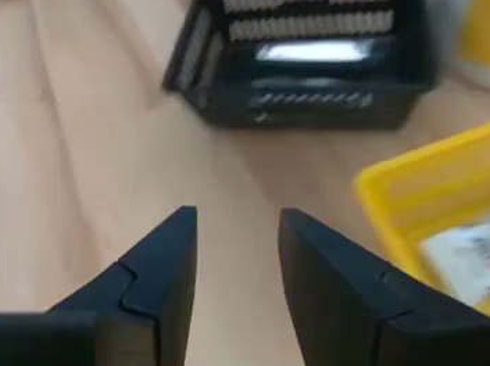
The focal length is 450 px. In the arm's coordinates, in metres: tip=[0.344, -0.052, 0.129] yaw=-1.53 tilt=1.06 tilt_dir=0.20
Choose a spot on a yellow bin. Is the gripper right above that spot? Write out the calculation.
Yellow bin: at (426, 192)
Spot straight below the gripper: (304, 364)
Error right in the picture ≈ 0.071 m
Error up in the picture ≈ 0.065 m
Picture right, in the arm's axes = (cos(yaw), sin(yaw)) = (cos(-1.53), sin(-1.53)) = (0.041, -0.999)
Picture up, in the arm's axes = (-sin(yaw), cos(yaw)) = (0.999, 0.041)
Move = error right × picture right + error up × picture up = 0.071 × (0.041, -0.999) + 0.065 × (0.999, 0.041) = (0.068, -0.068) m
Goal = tip + move = (0.344, -0.052) + (0.068, -0.068) = (0.412, -0.120) m
Distance to move = √(0.068² + (-0.068)²) = 0.096 m
Lined up (within 0.02 m)? 0.096 ≥ 0.02, so no
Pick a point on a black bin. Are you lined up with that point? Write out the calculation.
Black bin: at (304, 53)
Spot straight below the gripper: (304, 364)
Error right in the picture ≈ 0.028 m
Error up in the picture ≈ 0.201 m
Picture right, in the arm's axes = (cos(yaw), sin(yaw)) = (cos(-1.53), sin(-1.53)) = (0.041, -0.999)
Picture up, in the arm's axes = (-sin(yaw), cos(yaw)) = (0.999, 0.041)
Move = error right × picture right + error up × picture up = 0.028 × (0.041, -0.999) + 0.201 × (0.999, 0.041) = (0.202, -0.020) m
Goal = tip + move = (0.344, -0.052) + (0.202, -0.020) = (0.546, -0.072) m
Distance to move = √(0.202² + (-0.020)²) = 0.203 m
Lined up (within 0.02 m)? 0.203 ≥ 0.02, so no
